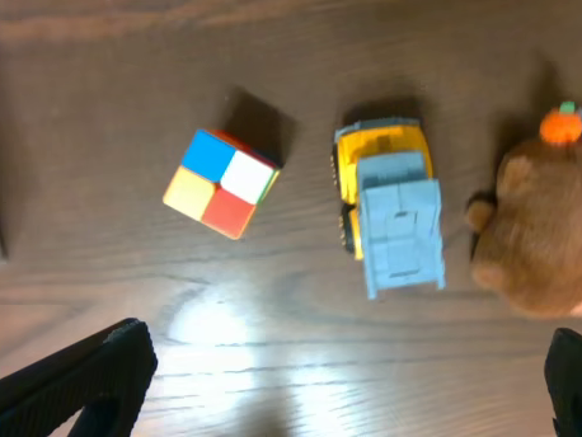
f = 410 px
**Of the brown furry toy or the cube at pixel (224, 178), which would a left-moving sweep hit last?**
The cube.

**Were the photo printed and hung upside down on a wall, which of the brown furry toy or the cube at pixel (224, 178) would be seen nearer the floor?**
The cube.

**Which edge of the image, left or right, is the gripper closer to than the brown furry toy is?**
Left.

